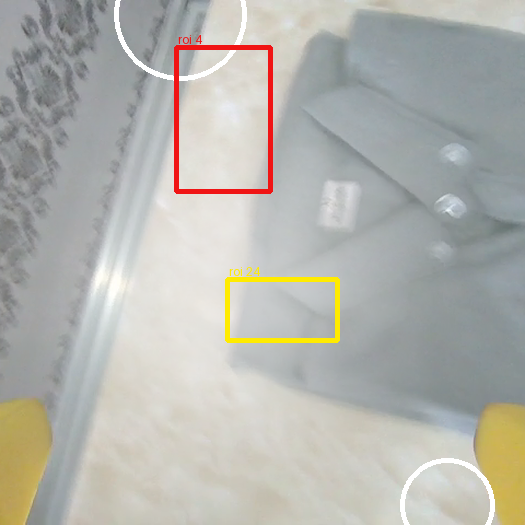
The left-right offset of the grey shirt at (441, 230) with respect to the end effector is 11.9cm to the right.
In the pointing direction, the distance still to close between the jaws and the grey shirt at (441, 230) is 19.7cm.
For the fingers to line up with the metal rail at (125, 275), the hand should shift 12.1cm to the left.
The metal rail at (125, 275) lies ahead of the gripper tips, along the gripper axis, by 26.8cm.
